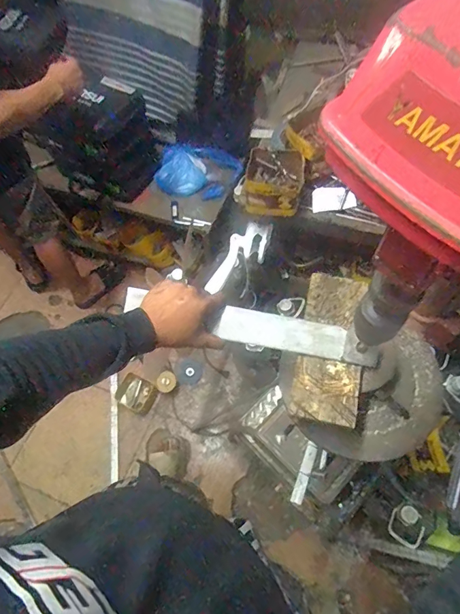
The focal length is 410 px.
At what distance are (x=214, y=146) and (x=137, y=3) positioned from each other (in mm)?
494

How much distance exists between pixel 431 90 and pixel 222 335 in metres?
0.418

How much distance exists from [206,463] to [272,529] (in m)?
0.304

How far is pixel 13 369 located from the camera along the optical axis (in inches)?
17.35

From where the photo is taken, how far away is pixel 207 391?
155.1 cm

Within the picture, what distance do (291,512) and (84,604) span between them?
127.8 centimetres

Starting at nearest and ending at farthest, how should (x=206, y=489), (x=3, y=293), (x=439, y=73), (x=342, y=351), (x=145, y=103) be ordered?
(x=439, y=73) → (x=342, y=351) → (x=145, y=103) → (x=206, y=489) → (x=3, y=293)

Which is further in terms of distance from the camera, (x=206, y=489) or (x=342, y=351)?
(x=206, y=489)

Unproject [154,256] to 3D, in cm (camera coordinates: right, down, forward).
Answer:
(-29.2, -19.7, 157.1)

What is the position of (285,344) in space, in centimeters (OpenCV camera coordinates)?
(8.0, 5.3, 58.1)

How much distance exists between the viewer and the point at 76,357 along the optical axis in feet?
1.607

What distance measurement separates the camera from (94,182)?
1440 millimetres

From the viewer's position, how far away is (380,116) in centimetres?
23.1

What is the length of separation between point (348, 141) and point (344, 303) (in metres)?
0.407

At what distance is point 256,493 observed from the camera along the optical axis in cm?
136.6

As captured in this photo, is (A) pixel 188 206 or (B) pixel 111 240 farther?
(B) pixel 111 240

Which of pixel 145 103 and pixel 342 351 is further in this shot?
pixel 145 103

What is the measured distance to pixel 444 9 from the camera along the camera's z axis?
207 millimetres

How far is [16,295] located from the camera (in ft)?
5.780

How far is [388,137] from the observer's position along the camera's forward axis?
9.08 inches

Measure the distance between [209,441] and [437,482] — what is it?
0.750 m

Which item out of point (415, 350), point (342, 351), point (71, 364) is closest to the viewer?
point (71, 364)

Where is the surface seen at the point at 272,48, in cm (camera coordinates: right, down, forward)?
(14.1, -85.6, 134.3)
